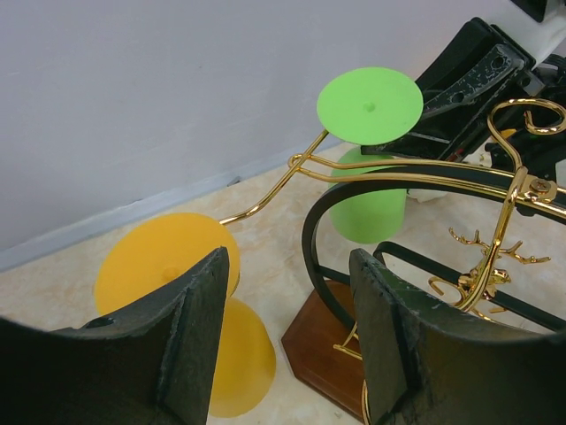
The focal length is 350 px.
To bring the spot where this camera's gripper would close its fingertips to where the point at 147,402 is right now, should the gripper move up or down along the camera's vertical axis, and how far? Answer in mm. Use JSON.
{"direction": "down", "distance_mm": 19}

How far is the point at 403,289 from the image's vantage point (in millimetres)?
98

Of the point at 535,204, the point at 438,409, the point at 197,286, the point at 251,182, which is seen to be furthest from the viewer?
the point at 251,182

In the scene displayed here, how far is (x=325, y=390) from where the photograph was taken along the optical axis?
1.188 feet

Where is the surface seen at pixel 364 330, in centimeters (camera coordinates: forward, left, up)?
(11.9, -2.7, -4.1)

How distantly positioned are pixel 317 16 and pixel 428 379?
502 millimetres

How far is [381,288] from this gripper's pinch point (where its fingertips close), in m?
0.056

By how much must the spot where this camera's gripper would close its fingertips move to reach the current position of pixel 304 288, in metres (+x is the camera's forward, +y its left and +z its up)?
(0.299, -0.021, -0.078)

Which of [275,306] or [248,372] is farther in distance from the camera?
[275,306]

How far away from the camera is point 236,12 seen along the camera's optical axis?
16.54 inches

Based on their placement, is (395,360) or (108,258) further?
(108,258)

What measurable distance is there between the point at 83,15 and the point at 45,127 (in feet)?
0.471

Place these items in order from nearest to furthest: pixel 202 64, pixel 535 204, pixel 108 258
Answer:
pixel 535 204
pixel 108 258
pixel 202 64

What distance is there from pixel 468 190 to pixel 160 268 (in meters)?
0.165

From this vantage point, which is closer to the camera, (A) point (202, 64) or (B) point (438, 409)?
(B) point (438, 409)

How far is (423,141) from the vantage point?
0.949 feet

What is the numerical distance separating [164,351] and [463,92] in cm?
26.5

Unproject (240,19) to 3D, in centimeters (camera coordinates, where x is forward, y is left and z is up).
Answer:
(42.7, 5.8, 24.2)

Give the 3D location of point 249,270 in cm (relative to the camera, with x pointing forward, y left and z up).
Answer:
(46.9, 5.1, -7.8)

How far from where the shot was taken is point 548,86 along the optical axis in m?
0.266

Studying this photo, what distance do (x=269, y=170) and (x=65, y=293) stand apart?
0.348m

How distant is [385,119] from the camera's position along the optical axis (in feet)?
0.791

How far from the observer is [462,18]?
57.9 centimetres

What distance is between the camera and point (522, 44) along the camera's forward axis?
247 mm

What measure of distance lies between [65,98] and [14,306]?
0.283m

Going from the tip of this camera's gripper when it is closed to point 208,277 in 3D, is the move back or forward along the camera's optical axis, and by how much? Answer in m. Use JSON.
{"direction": "back", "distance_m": 0.035}

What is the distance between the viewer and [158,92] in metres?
0.449
